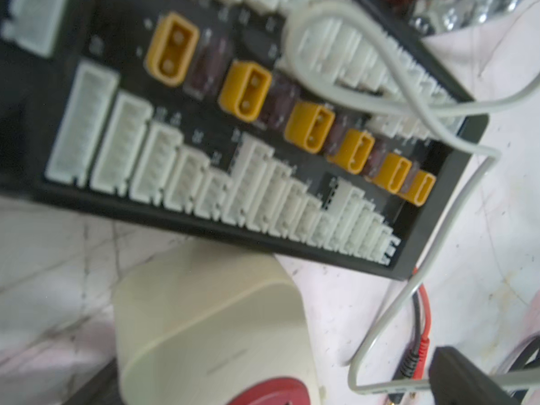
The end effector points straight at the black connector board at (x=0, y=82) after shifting 4.5cm left and 8.1cm up.
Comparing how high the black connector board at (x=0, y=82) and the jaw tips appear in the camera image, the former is higher.
